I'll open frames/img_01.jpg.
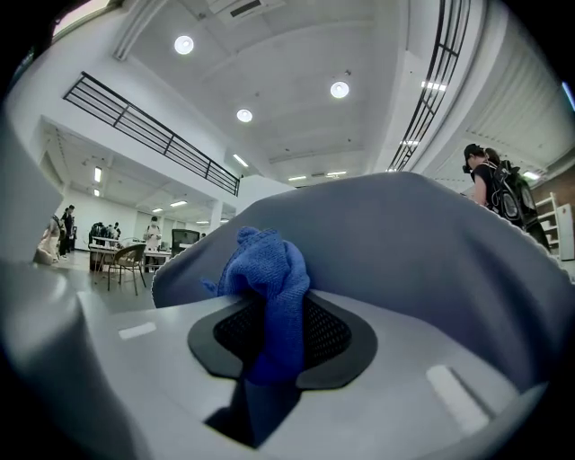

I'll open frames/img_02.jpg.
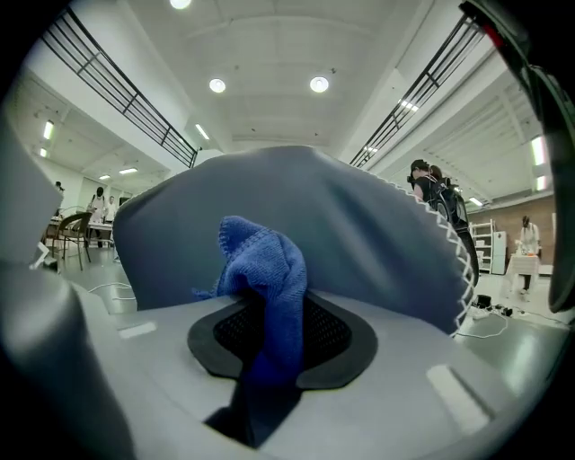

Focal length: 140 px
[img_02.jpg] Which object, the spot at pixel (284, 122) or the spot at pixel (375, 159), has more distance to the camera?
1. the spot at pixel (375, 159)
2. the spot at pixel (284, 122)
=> 2
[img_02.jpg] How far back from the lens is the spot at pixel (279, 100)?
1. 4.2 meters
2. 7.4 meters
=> 1
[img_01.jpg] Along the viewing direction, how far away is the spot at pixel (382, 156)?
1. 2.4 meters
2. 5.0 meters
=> 2
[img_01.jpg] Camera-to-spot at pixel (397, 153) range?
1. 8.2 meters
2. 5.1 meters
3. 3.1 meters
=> 3
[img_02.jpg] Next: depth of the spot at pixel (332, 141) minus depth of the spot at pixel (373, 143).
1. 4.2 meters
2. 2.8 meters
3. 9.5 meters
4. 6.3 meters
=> 2
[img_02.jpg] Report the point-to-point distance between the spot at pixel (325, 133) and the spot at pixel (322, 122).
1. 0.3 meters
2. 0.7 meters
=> 2
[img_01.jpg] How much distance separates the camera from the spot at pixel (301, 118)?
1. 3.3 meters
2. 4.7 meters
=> 2
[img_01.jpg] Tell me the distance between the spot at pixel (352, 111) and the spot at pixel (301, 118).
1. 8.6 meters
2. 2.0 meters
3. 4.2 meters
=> 2
